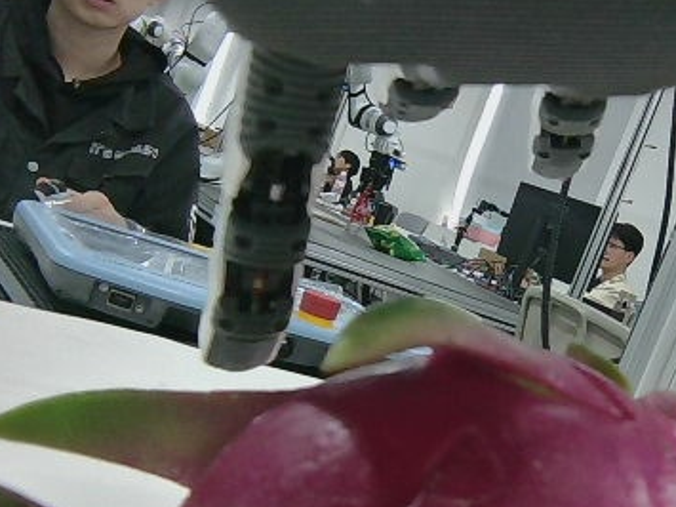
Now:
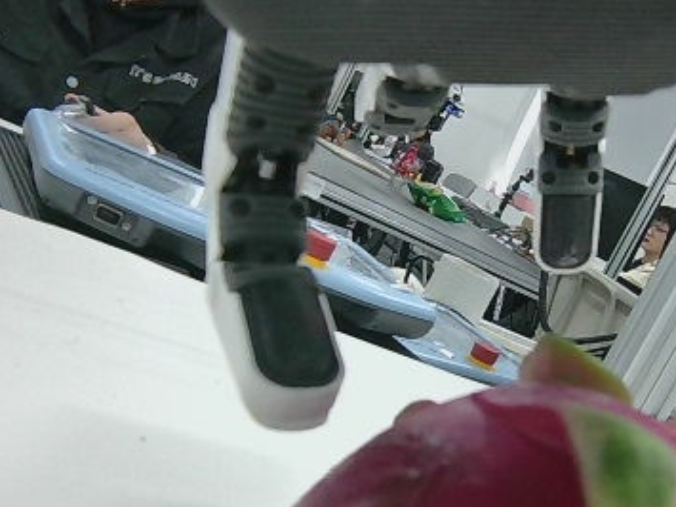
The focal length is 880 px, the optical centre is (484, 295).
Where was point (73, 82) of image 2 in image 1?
[33, 166]
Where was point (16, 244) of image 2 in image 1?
[52, 341]
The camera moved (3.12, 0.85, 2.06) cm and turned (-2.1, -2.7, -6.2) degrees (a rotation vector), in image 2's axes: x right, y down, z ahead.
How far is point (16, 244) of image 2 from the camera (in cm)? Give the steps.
Match in image 1: (52, 341)
Lens distortion: small
Corrected for the turn = (52, 341) rotated by (2.1, 2.7, 6.2) degrees = (102, 264)
Disparity in x = 102 - 16 = 86 px
Pixels from centre = 102 - 484 = -382 px
Depth = (focal length * move right - pixels from centre * move ahead) / disparity = (880 * 3.12 - (-382) * 2.06) / 86 = (2745.6 - (-786.92)) / 86 = 3532.52 / 86 = 41.1 cm
